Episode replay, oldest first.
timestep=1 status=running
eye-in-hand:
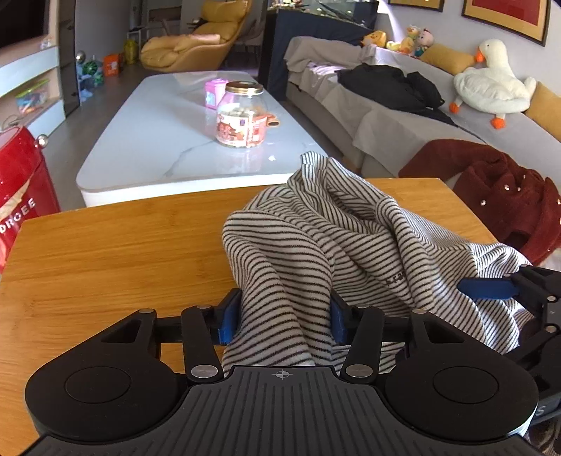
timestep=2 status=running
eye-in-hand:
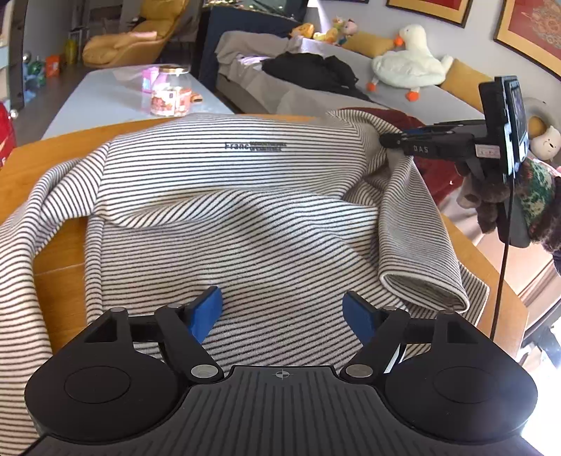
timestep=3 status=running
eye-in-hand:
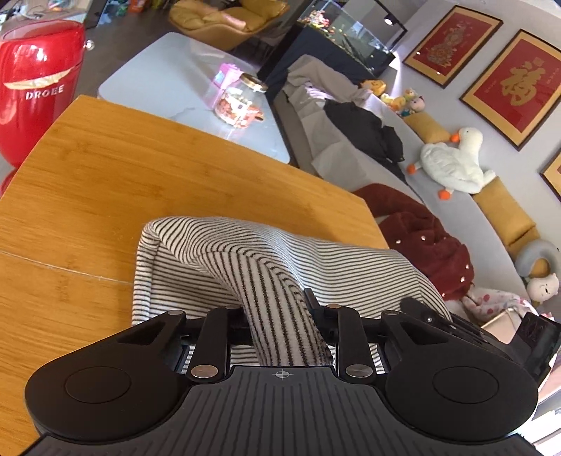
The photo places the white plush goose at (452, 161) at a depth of 1352 millimeters.
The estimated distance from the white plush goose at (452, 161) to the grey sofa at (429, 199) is 298 millimeters.
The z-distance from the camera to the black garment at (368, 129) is 1367 millimeters.
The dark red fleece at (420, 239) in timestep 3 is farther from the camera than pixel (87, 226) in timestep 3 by 640 millimeters.
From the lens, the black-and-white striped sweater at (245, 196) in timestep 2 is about 195 millimeters away.
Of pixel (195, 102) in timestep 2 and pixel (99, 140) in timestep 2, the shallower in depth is pixel (99, 140) in timestep 2.
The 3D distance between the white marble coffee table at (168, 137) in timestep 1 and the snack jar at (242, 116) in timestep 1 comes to 210 millimeters.
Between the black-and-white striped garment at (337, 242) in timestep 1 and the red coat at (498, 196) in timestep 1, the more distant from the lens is the red coat.
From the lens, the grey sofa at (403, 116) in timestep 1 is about 994 millimeters away.
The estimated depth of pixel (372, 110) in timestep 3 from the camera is 2038 millimeters.
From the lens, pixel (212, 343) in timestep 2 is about 129 millimeters away.
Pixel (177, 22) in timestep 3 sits 1526 millimeters from the camera.
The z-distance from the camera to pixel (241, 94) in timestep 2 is 1716 millimeters.
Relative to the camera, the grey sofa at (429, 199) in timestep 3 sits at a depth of 1417 millimeters.
